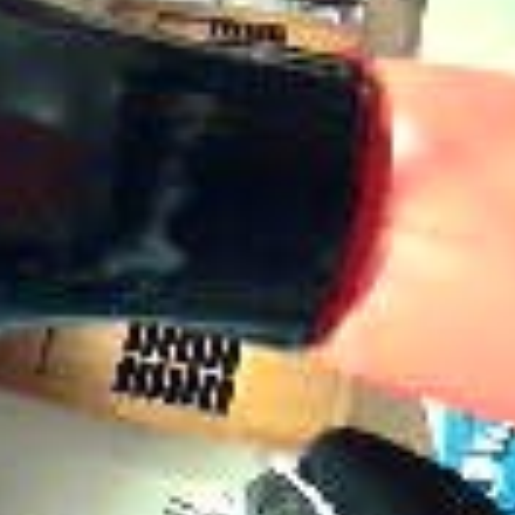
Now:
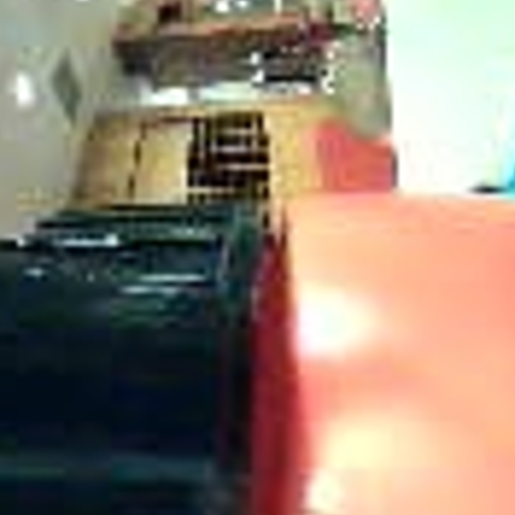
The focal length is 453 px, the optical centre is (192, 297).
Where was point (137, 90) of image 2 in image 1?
out of view
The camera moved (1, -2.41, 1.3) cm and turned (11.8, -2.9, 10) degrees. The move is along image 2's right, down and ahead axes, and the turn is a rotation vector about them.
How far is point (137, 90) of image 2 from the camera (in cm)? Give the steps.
In image 1: out of view, so can't triangulate
Depth ≈ 599.8 cm
